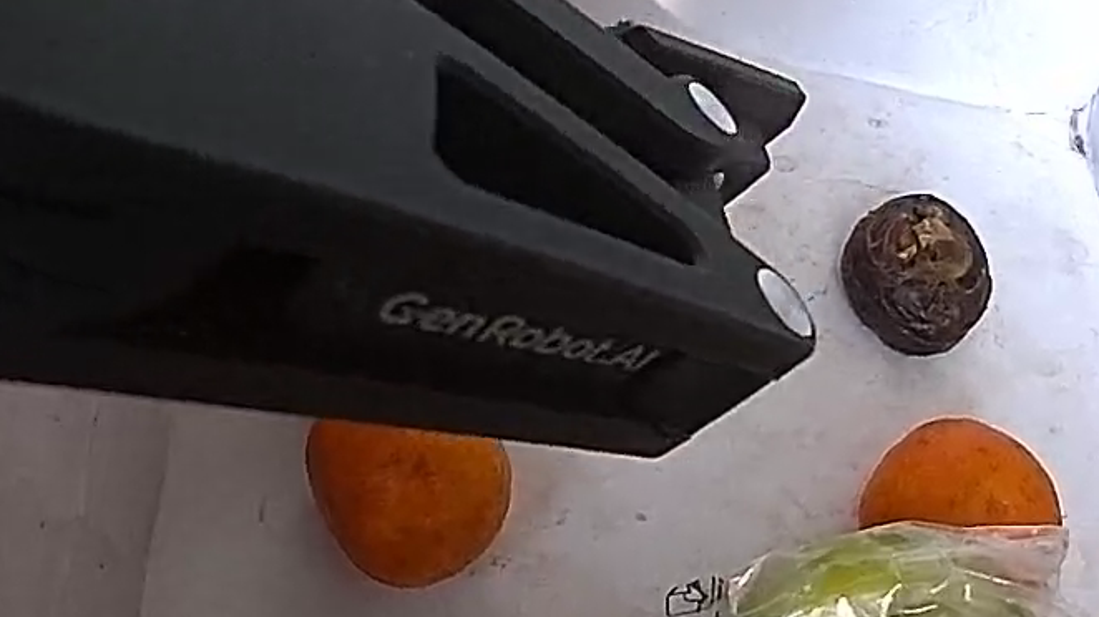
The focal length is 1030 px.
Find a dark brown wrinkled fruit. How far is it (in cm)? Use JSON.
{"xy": [913, 277], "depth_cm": 22.2}
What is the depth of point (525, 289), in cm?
6.5
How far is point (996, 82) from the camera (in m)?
0.277
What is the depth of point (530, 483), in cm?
20.4
